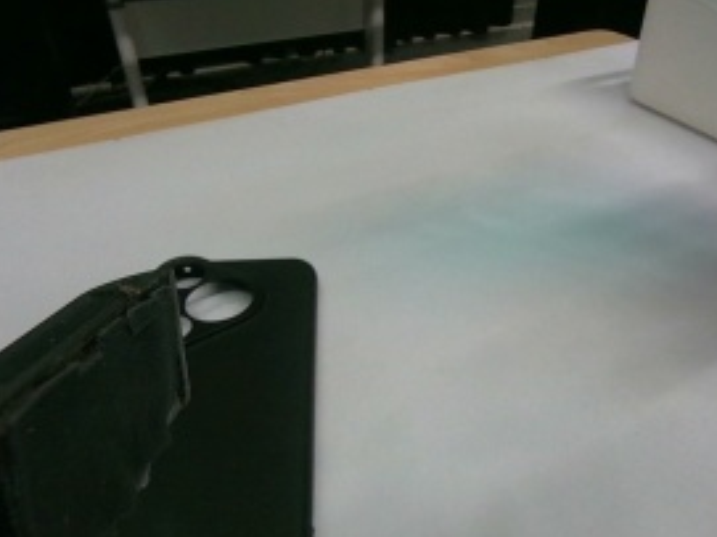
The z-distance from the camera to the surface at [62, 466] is 6.5 cm.
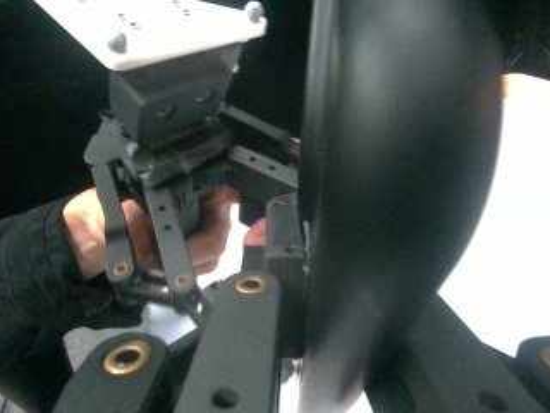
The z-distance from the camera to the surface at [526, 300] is 27.4 cm.
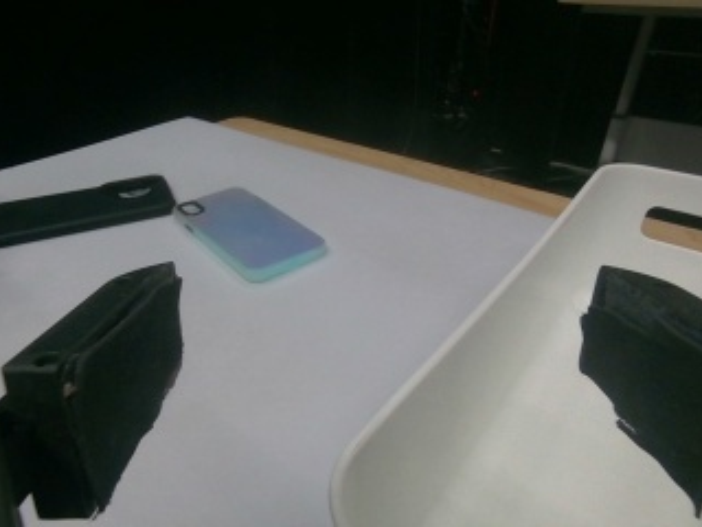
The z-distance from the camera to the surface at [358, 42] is 155.3 cm.
